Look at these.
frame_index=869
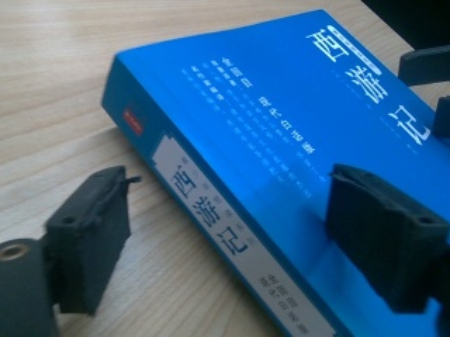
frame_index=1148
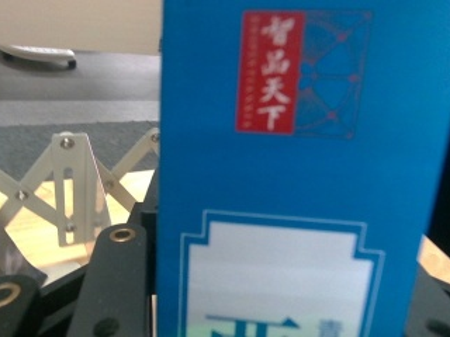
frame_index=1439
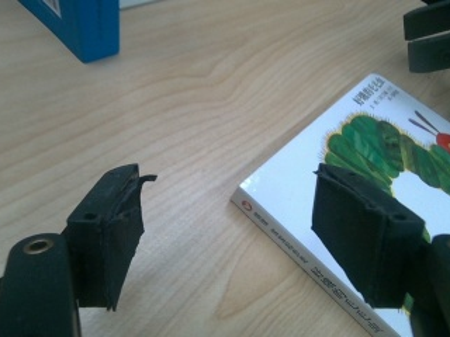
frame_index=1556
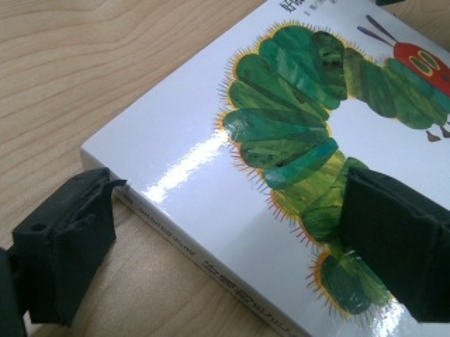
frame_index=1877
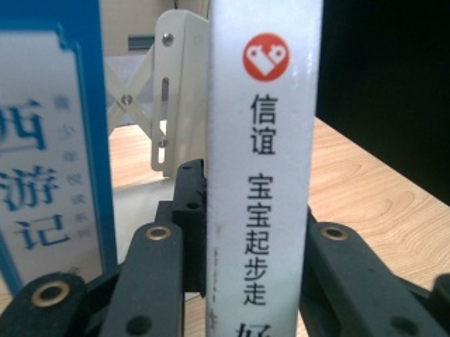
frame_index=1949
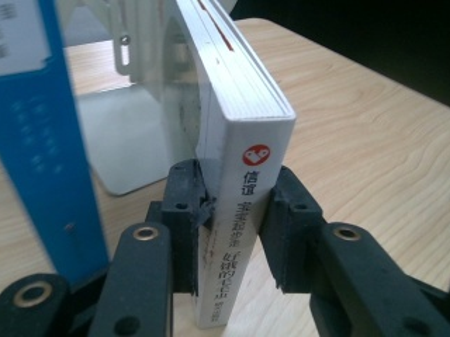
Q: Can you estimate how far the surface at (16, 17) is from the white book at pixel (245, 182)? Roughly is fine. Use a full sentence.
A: The real-world distance between the white book at pixel (245, 182) and the surface at (16, 17) is approximately 7 cm.
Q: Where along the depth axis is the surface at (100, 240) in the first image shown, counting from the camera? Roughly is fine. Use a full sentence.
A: The range from the camera to the surface at (100, 240) in the first image shown is 7 cm.
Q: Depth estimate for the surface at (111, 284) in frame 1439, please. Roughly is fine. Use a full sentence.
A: The surface at (111, 284) in frame 1439 is at a depth of 7 cm.
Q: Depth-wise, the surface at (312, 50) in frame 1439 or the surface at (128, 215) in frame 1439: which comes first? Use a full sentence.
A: Of the surface at (312, 50) in frame 1439 and the surface at (128, 215) in frame 1439, the lower depth value goes to the surface at (128, 215) in frame 1439.
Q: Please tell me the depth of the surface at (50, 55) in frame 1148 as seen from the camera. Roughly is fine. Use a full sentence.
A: The range from the camera to the surface at (50, 55) in frame 1148 is 156 cm.
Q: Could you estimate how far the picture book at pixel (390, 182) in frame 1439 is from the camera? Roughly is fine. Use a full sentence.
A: The camera is separated from the picture book at pixel (390, 182) in frame 1439 by 19 cm.
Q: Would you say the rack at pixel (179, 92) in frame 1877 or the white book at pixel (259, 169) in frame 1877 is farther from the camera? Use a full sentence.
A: Between the white book at pixel (259, 169) in frame 1877 and the rack at pixel (179, 92) in frame 1877, the one that lies farther from the camera is the rack.
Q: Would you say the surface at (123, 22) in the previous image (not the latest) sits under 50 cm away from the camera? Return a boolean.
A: false
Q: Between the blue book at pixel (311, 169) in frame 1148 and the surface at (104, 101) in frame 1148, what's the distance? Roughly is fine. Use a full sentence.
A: A string stretched from the blue book at pixel (311, 169) in frame 1148 to the surface at (104, 101) in frame 1148 would measure 172 cm.
